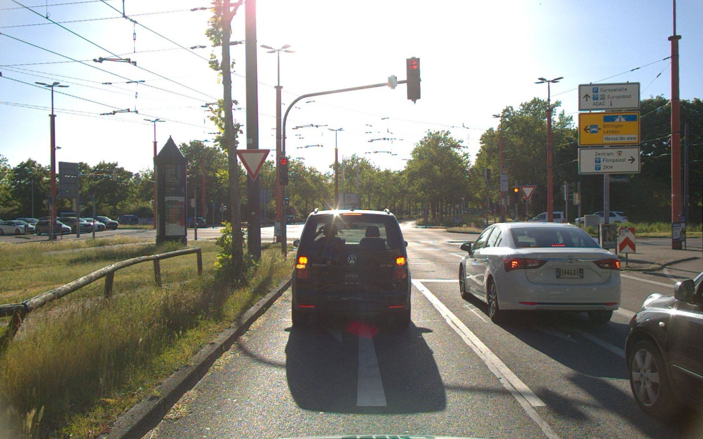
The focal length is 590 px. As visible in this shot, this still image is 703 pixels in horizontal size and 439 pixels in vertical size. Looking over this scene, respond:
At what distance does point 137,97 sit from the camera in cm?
2176

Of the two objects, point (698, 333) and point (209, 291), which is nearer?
point (698, 333)

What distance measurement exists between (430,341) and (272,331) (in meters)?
2.13

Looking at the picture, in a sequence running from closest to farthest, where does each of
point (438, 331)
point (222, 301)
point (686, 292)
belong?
point (686, 292)
point (438, 331)
point (222, 301)

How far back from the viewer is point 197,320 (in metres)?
7.39

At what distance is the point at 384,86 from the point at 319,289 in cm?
1068

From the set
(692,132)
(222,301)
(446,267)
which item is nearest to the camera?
(222,301)

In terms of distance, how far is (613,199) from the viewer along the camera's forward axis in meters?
71.9

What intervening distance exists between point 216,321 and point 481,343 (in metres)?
3.43

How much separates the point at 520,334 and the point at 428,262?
1349 cm

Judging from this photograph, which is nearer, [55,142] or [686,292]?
[686,292]

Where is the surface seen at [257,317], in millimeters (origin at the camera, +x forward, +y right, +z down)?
(8707, -1465, 1426)

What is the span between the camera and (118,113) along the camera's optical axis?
21858 mm

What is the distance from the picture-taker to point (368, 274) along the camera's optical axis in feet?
26.3

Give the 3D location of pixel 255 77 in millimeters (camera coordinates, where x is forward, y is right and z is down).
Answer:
(14492, -2504, -3249)

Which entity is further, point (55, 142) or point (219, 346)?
point (55, 142)

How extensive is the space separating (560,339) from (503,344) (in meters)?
0.92

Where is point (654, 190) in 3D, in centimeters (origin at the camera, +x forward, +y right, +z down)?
(6580, 3308, -272)

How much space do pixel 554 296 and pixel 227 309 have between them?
4.65m

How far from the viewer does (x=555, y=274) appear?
8.26 m

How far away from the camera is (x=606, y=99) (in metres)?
22.3

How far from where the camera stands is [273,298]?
10.5 meters

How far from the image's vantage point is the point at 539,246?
8.53 meters
